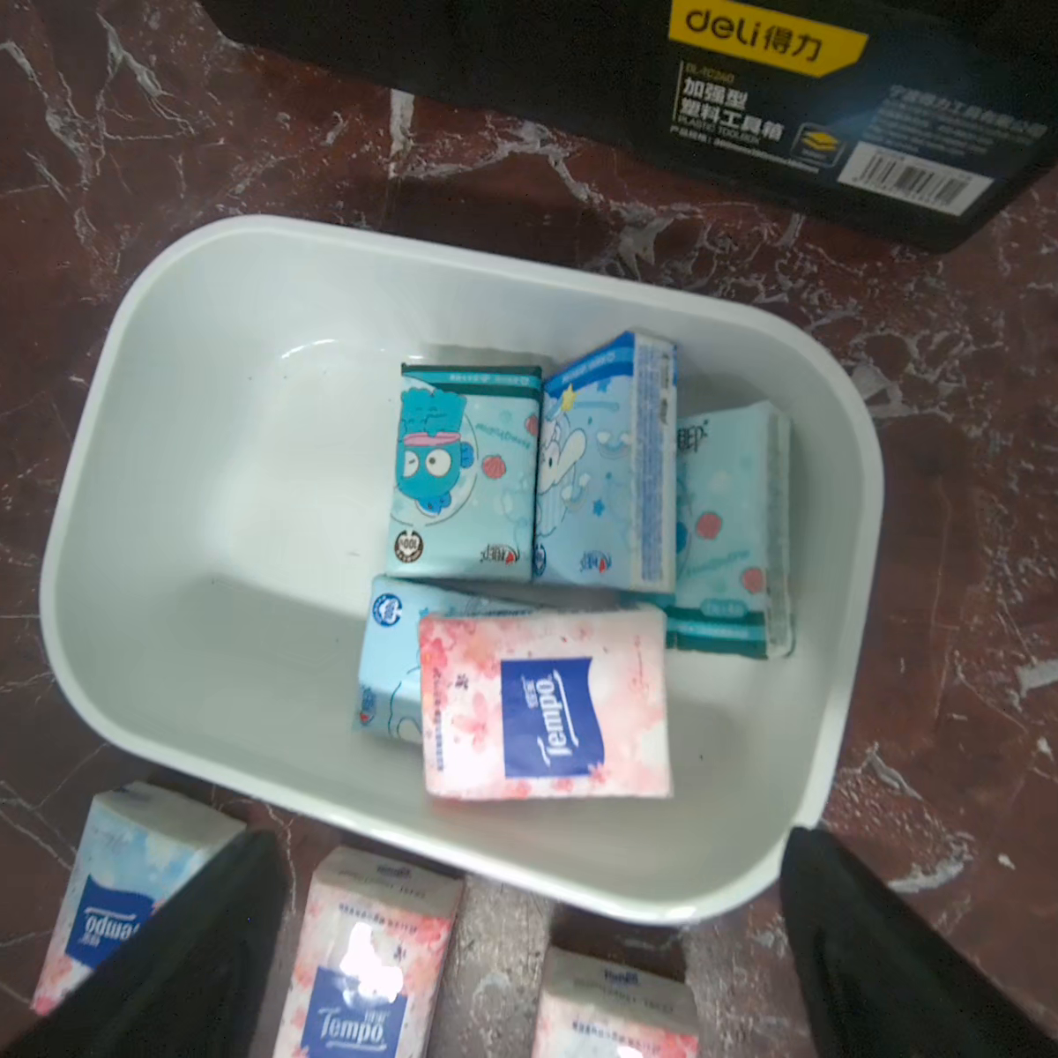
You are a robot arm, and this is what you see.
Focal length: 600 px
The white storage box at pixel 217,538 or the pink packet at pixel 540,689, which is larger in reality?

white storage box

To bring the light blue tissue packet at pixel 610,402 to the white storage box at pixel 217,538, is the motion to the right or to the left in the image?

left

Someone wants to drag the white storage box at pixel 217,538 to the pink packet at pixel 540,689. Do they drag it right or left in the picture?

right

Does the light blue tissue packet at pixel 610,402 need to move down or up in the image so that it reaches the pink packet at pixel 540,689?

down

